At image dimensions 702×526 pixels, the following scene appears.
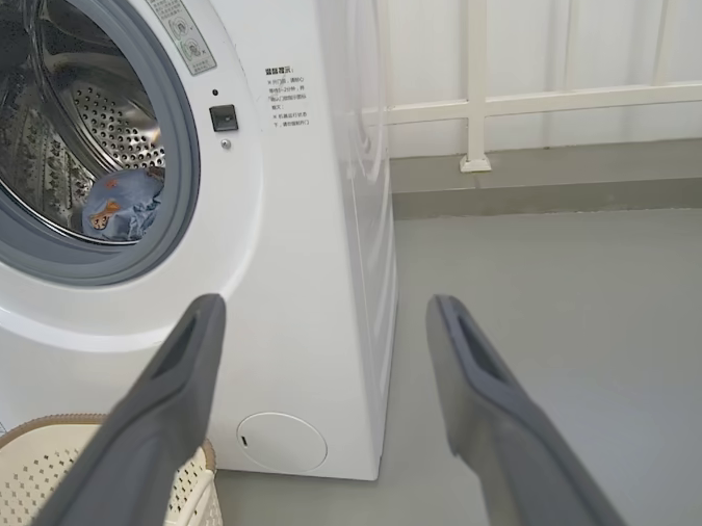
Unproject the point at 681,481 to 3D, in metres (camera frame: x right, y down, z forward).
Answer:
(0.358, 0.237, 0.593)

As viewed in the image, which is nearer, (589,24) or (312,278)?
(312,278)

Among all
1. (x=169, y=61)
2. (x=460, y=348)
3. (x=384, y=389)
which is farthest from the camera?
(x=384, y=389)

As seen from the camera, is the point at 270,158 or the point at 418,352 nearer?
the point at 270,158

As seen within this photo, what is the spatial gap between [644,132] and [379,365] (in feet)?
3.226

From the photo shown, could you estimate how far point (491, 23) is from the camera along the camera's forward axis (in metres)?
1.074

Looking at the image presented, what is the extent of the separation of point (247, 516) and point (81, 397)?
0.239m

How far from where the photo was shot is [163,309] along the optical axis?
53.0 centimetres

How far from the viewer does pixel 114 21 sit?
1.211 feet

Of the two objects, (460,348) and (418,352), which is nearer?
(460,348)

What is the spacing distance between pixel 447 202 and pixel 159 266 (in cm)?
80.3

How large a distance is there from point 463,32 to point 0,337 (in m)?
1.016

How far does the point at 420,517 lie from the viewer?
58.4 cm

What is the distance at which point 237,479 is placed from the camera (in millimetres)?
641

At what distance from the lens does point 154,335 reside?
0.543 metres

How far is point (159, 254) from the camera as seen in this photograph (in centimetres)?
49.1

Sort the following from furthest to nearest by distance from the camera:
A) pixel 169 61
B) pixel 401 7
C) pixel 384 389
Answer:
pixel 401 7, pixel 384 389, pixel 169 61

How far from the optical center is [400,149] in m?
1.248

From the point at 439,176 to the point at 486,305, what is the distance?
418mm

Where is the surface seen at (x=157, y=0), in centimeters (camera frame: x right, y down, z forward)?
(-14.7, -20.0, 36.2)

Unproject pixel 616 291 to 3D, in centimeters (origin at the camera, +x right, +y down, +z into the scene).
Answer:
(45.0, 4.7, 91.2)

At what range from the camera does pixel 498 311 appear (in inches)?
35.25

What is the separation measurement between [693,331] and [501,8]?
71.2 centimetres
